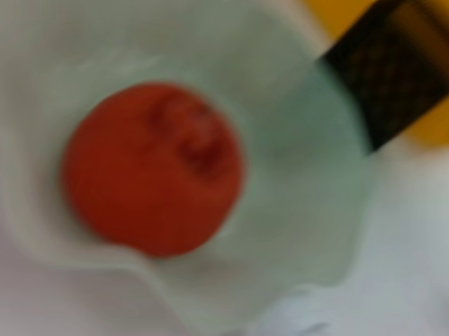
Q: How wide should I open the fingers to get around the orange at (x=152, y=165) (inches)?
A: ~3.2 inches.
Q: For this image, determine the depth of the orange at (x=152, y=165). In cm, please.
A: ~24.6 centimetres.
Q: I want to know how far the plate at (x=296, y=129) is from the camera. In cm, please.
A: ~34.9 centimetres.
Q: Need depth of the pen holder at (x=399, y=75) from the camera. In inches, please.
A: ~14.0 inches.
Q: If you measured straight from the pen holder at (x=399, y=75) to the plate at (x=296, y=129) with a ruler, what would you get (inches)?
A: ~3.0 inches.
